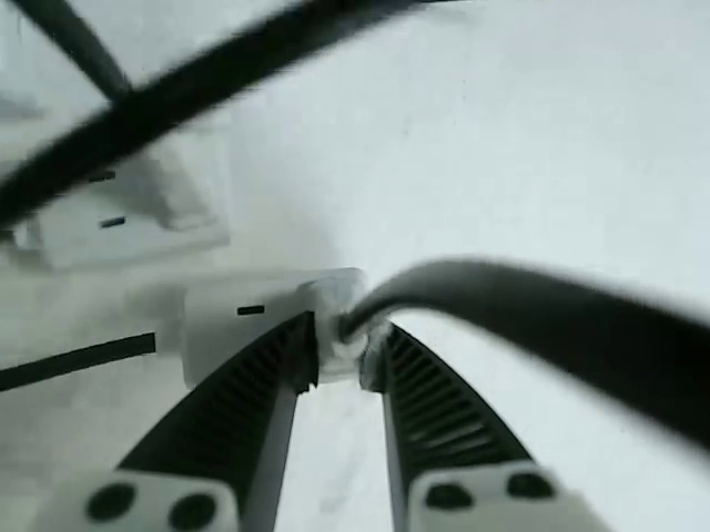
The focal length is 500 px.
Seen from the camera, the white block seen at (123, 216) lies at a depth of 14.0 cm.
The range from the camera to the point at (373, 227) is 16.7 cm.
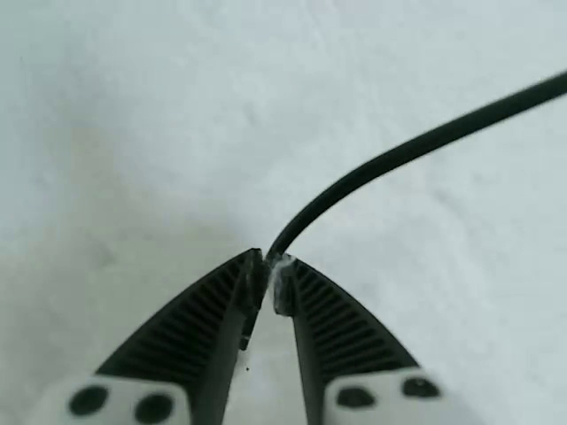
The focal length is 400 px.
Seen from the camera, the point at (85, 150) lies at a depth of 17.0 cm.
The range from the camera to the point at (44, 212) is 17.6 cm.
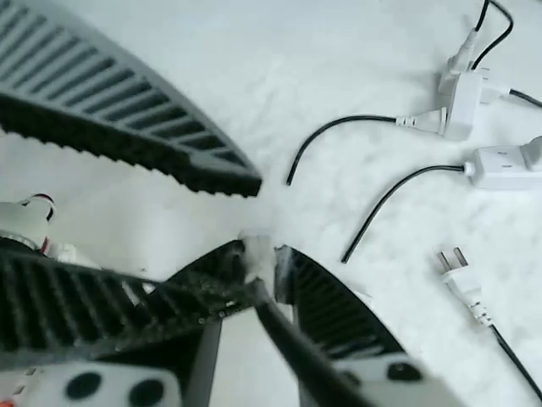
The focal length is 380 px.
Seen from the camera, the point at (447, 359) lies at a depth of 23.9 cm.
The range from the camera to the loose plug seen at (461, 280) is 25.3 cm.
